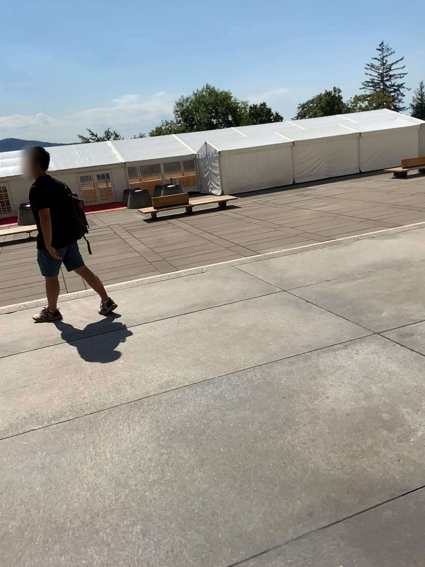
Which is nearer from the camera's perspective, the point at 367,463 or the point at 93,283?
the point at 367,463

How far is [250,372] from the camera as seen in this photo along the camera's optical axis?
3115 millimetres

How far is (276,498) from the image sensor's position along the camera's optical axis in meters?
1.96

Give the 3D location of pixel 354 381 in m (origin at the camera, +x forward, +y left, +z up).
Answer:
(2.83, -0.86, -0.62)

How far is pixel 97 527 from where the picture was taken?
1942 millimetres

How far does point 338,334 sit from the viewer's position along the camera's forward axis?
3.52m

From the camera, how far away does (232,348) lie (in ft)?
11.6

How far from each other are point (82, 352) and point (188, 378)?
43.1 inches

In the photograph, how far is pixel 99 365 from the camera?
3.56 m

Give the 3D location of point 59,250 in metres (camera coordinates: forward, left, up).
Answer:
(4.49, 1.45, 0.26)

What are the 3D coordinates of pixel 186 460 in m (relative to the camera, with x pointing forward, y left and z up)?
(2.28, 0.12, -0.89)

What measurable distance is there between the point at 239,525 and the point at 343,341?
6.07ft

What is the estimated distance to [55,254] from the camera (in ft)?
14.6

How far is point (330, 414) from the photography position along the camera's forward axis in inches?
99.1

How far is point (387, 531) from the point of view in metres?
1.75

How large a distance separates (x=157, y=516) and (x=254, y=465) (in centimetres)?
50

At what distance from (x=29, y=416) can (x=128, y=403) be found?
0.61 m

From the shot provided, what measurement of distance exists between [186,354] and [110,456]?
124 cm

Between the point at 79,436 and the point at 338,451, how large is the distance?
140 cm
